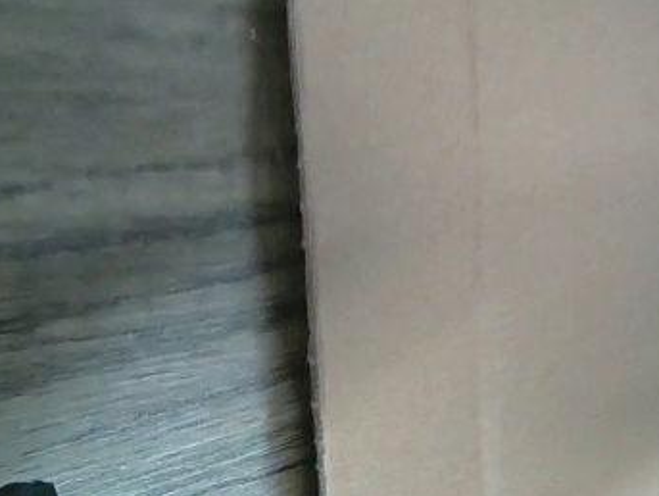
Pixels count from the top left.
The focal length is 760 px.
Where along the depth axis is the paper box located at (573, 264), counting from the camera?
184mm
Which of the spot at (296, 191) or the spot at (652, 452) is the shorter distance from the camera?
The spot at (296, 191)
How far into the scene is the spot at (68, 335), counting from the camera?
116mm
Would you say the spot at (104, 395) sits under 200mm away from the camera?
Yes
